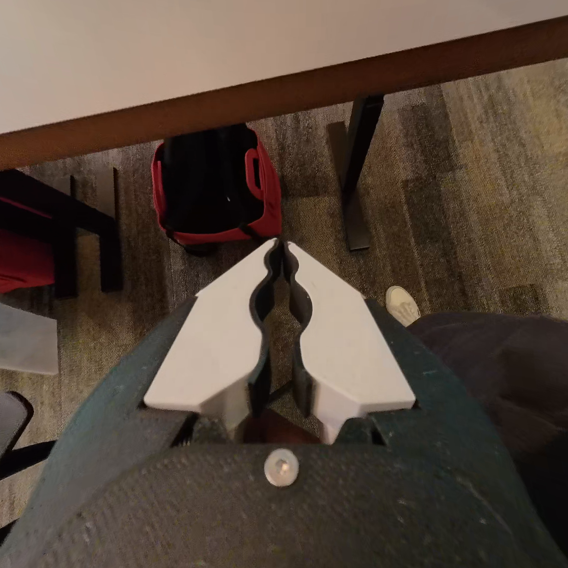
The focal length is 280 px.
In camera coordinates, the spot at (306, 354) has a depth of 77 millimetres.
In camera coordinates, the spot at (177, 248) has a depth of 1216 millimetres.
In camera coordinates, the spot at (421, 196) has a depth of 1131 millimetres.
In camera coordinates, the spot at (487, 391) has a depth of 162 millimetres.
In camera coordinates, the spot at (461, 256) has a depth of 1088 millimetres.
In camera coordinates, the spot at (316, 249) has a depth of 1158 millimetres.
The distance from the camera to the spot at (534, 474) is 141 millimetres.
